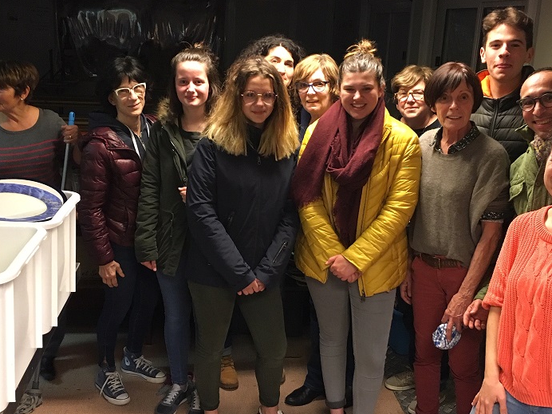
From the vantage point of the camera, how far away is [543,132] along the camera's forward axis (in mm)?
1841

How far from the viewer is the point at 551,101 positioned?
5.92ft

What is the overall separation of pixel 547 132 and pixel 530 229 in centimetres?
35

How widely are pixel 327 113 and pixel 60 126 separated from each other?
111 centimetres

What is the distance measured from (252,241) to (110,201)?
65 centimetres

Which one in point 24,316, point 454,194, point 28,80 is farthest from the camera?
point 28,80

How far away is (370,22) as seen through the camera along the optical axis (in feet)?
19.9

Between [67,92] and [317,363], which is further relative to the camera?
[67,92]

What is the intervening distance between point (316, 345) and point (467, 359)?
0.69 meters

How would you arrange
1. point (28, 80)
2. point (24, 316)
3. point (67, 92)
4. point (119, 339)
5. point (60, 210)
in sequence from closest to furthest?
point (24, 316) → point (60, 210) → point (28, 80) → point (119, 339) → point (67, 92)

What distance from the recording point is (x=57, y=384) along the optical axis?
2679mm

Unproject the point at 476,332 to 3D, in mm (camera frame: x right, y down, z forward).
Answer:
(695, 435, 2089)

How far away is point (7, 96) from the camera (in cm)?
229

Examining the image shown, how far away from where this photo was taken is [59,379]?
2714 mm

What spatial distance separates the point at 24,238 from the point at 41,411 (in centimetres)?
148

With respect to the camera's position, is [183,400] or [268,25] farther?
[268,25]

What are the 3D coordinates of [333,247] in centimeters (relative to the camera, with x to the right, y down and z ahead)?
(20, 14, 209)

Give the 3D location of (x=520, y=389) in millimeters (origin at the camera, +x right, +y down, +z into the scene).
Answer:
(663, 496, 1636)

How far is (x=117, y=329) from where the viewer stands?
2.64 metres

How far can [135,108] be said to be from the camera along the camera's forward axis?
2.34 metres

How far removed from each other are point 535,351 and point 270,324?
0.94m

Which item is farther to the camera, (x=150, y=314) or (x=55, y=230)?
(x=150, y=314)

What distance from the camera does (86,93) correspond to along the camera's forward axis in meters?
6.24
